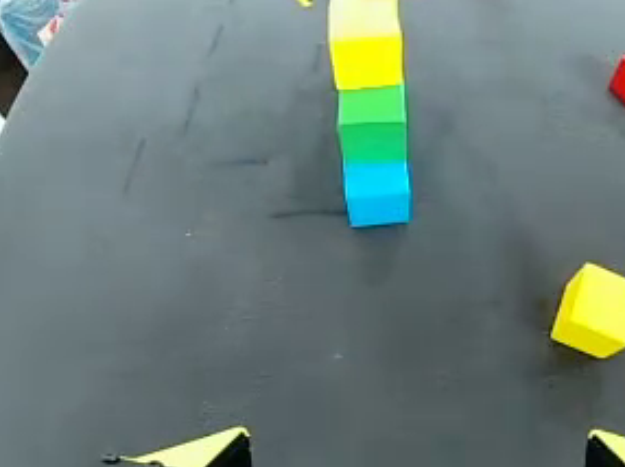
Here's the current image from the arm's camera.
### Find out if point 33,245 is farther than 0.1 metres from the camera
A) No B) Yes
B

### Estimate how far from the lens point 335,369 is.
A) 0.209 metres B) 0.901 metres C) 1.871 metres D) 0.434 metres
A

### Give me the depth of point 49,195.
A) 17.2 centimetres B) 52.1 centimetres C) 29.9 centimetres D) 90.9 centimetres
C

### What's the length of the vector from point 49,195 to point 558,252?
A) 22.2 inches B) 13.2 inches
B

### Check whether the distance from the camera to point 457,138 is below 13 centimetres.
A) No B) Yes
A

